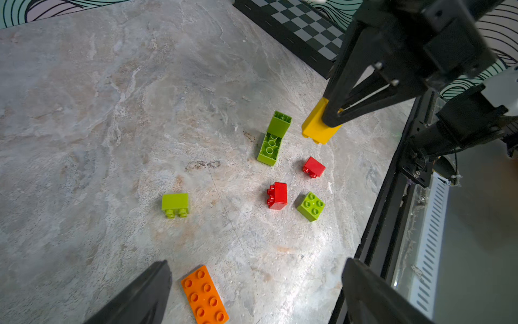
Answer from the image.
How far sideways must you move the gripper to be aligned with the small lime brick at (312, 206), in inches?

3.5 in to the right

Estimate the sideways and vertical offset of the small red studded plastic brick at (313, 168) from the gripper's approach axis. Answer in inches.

4.0 in to the right; 2.3 in down

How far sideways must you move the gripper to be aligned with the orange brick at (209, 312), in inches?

2.1 in to the left

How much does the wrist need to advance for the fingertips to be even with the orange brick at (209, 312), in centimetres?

5.4 cm

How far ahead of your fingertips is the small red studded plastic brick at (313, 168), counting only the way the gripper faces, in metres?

0.216 m

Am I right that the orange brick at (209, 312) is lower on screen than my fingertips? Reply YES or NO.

YES

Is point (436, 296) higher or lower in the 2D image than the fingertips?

lower

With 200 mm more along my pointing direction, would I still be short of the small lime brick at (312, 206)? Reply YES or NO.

NO

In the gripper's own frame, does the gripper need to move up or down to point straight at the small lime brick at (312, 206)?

down

